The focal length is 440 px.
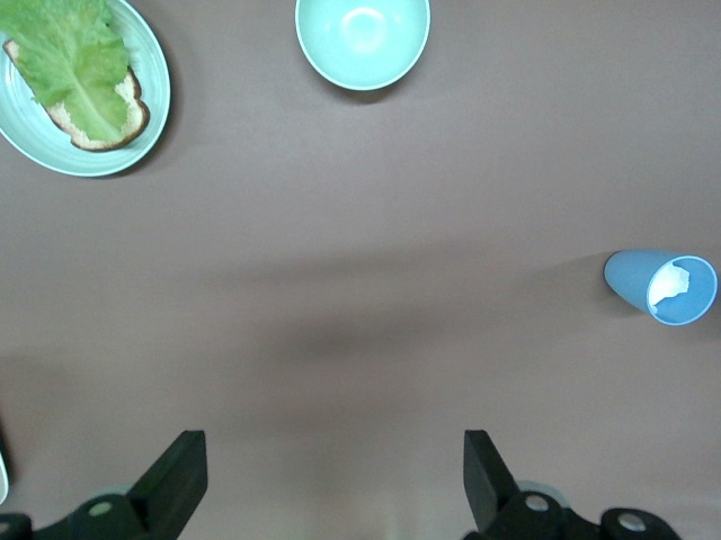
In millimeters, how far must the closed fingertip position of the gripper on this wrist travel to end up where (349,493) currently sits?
534

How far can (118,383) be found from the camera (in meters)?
0.576

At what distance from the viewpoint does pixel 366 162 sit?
1.713 ft

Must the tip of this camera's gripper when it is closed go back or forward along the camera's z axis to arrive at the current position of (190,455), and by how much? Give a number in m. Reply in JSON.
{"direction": "back", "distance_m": 0.027}

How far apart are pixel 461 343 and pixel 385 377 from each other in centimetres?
11.1

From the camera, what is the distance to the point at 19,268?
0.534m

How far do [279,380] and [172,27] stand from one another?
1.447 ft

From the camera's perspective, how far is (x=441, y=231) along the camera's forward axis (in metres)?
0.546

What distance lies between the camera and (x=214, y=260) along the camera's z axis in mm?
542

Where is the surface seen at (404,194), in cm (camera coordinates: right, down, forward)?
(5.0, -9.9, 53.3)

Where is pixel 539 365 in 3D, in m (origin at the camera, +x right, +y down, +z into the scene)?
(0.240, 0.124, 0.596)

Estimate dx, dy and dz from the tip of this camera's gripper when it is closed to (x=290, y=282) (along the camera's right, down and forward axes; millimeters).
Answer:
(-83, -52, 389)

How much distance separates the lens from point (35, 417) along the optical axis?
0.583 m

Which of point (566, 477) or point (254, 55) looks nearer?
point (254, 55)

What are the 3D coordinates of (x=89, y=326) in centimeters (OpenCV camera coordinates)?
(-35.2, 6.7, 55.6)

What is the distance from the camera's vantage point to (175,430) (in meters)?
0.596

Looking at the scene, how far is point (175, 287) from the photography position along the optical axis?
0.548m

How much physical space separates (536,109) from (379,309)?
30.9cm

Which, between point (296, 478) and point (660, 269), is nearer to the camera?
point (660, 269)

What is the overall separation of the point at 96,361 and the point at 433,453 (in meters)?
0.475

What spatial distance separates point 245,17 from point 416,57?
0.647 ft

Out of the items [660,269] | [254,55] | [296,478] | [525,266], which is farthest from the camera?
[296,478]

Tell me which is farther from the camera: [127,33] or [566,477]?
[566,477]

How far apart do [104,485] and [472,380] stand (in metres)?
0.539

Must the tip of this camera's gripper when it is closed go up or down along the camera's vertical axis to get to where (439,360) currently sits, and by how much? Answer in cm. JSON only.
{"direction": "down", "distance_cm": 5.3}

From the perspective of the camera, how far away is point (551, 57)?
0.502 metres

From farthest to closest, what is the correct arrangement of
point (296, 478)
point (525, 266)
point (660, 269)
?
point (296, 478) > point (525, 266) > point (660, 269)
